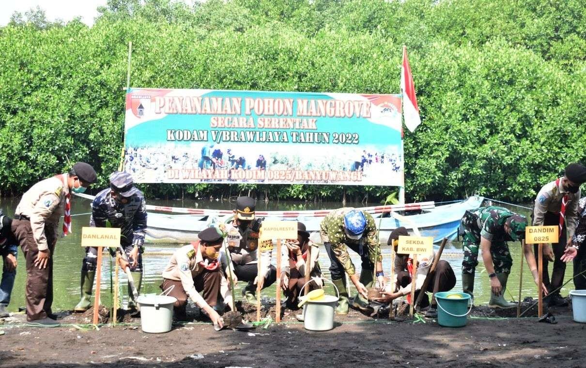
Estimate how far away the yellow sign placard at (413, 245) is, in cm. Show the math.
Opposite edges: (397, 244), (432, 246)
True span ~ 37.9 cm
Apparent span = sqrt((432 - 397)**2 + (246 - 244)**2) = 35 px
Focal length ~ 680 px
Depth = focal length * true span / apparent span = 680 * 37.9 / 35 = 736.3 cm
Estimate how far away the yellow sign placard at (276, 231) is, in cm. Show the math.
Opposite edges: (259, 230), (297, 230)
True span ~ 41.2 cm
Apparent span = 297 - 259 = 38 px
Depth = focal length * true span / apparent span = 680 * 41.2 / 38 = 737.3 cm
